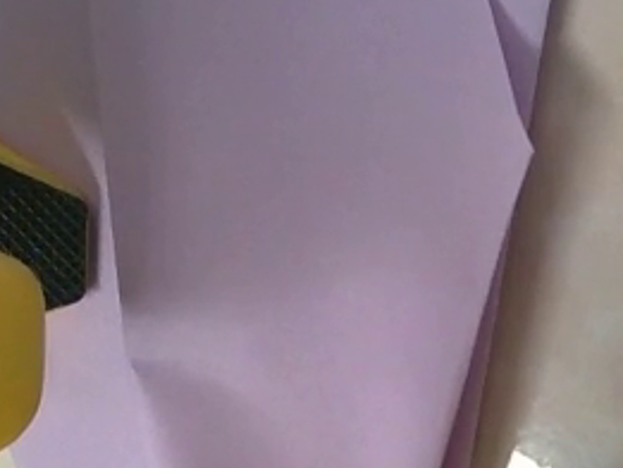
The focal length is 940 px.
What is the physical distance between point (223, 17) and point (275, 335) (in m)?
0.035

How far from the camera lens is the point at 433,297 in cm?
8.7

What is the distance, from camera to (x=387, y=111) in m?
0.091

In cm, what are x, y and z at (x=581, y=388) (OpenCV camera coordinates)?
(2.3, 1.3, 7.8)

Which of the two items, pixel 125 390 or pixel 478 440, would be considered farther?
pixel 125 390

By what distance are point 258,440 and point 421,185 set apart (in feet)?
0.116

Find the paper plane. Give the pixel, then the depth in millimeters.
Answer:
(268, 163), 101 millimeters

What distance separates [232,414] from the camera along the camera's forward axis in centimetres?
10.6

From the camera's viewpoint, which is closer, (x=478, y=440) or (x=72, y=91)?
(x=478, y=440)

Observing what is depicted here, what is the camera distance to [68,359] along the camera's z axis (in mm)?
132

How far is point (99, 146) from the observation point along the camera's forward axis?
12.4cm

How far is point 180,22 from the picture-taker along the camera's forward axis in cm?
11.1

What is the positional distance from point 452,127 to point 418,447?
0.099 ft

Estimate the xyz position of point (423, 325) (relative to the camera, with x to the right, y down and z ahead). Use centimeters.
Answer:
(1.1, 0.9, 8.7)

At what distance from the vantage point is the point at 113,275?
123mm

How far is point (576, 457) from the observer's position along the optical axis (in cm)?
7.9

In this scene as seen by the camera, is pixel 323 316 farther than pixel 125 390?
No
